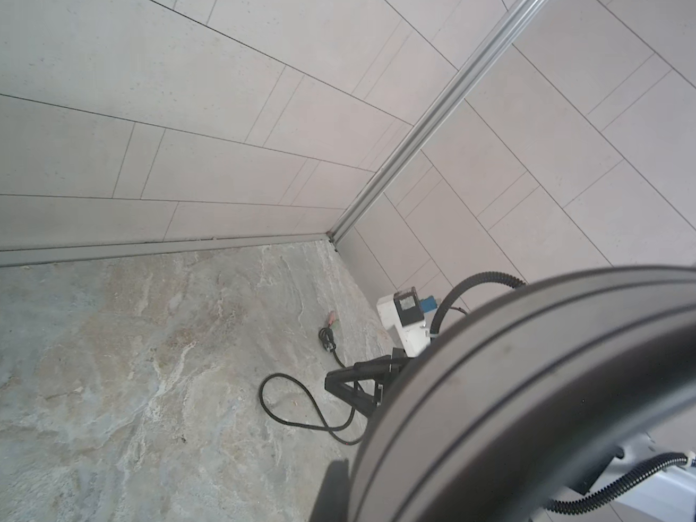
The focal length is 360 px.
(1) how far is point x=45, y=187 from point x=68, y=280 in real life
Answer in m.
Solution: 0.112 meters
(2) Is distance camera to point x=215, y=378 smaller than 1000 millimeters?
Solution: yep
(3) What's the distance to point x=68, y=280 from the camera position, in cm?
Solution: 47.1 centimeters
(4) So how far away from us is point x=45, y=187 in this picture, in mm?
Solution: 438 millimeters
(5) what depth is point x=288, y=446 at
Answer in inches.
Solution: 20.4 inches
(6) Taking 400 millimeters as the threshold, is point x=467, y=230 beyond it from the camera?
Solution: yep
